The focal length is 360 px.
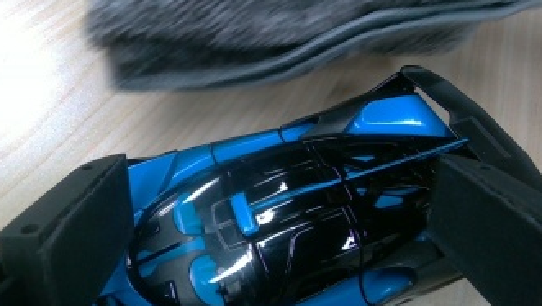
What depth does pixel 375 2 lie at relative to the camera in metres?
0.12

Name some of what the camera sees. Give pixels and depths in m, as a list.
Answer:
- car (284,225): 0.092 m

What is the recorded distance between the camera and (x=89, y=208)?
0.07 metres

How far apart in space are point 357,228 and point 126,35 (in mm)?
89

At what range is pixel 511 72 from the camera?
7.51 inches

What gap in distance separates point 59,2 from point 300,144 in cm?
16.6

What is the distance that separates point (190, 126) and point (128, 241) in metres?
0.07

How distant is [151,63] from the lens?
11.6cm

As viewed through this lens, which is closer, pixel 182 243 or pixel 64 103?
pixel 182 243

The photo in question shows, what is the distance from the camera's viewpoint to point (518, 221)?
2.62 inches

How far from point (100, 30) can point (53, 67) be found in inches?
2.76

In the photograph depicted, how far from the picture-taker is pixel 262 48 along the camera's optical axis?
118 mm

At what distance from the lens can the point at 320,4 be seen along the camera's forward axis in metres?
0.12

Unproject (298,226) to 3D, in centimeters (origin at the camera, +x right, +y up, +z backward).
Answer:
(0.7, -1.9, -9.3)

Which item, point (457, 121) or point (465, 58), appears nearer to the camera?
point (457, 121)

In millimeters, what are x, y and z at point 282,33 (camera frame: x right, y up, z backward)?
(4, 40, -118)

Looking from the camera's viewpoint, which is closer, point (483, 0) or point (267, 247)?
point (267, 247)

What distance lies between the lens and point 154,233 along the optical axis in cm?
9.5
